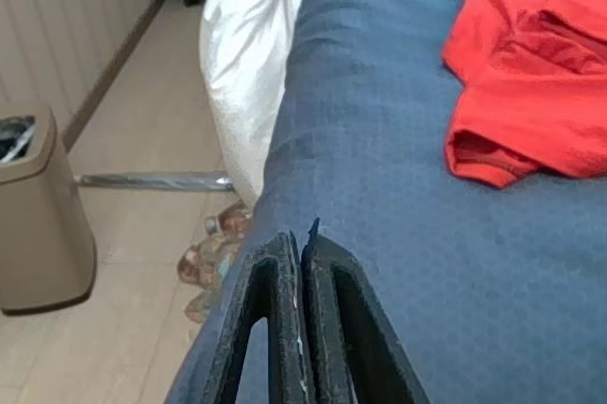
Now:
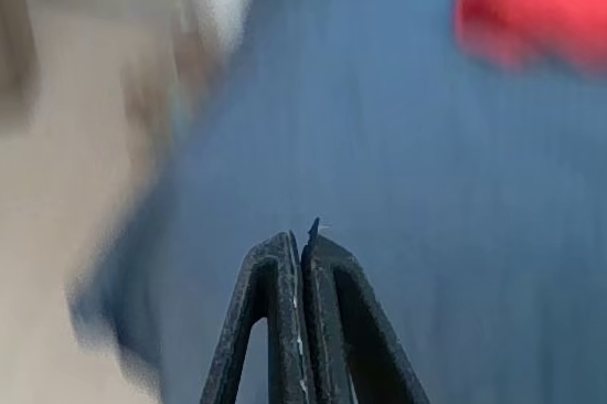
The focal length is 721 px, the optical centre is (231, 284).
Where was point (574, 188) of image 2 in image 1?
[591, 301]
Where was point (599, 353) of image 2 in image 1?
out of view
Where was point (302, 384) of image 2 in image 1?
on the gripper
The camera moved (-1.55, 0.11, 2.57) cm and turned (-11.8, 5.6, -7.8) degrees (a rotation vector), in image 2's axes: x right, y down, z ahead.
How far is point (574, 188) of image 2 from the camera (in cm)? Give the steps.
Match in image 1: (591, 301)
Lens distortion: small
Corrected for the turn = (591, 301) rotated by (11.8, -5.6, 7.8) degrees = (514, 197)
Parallax in x = 514 − 574 = -60 px
Pixels from centre = 514 − 231 = 283 px
Depth = (focal length × move right − pixels from centre × move ahead) ÷ parallax = (721 × (-1.55) − 283 × 2.57) ÷ (-60) = (-1117.55 − 727.31) ÷ (-60) = -1844.86 ÷ (-60) = 30.7 cm
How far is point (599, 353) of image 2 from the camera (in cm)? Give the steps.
Match in image 1: out of view, so can't triangulate
Estimated depth ≈ 32.6 cm
